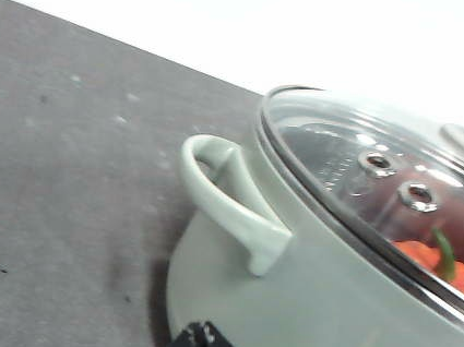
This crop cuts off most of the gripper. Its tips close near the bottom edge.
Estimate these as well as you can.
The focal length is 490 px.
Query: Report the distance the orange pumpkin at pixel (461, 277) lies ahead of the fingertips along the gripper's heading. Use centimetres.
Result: 13.7 cm
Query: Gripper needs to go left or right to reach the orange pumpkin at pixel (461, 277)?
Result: Right
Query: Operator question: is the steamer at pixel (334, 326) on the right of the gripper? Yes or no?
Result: Yes
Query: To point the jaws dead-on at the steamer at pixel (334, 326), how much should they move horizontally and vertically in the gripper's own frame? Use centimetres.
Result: Right by 5.1 cm / down by 2.5 cm
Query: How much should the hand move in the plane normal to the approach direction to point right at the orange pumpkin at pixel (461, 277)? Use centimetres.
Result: Right by 14.5 cm / down by 4.5 cm
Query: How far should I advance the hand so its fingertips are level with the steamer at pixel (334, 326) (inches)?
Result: 1.9 in
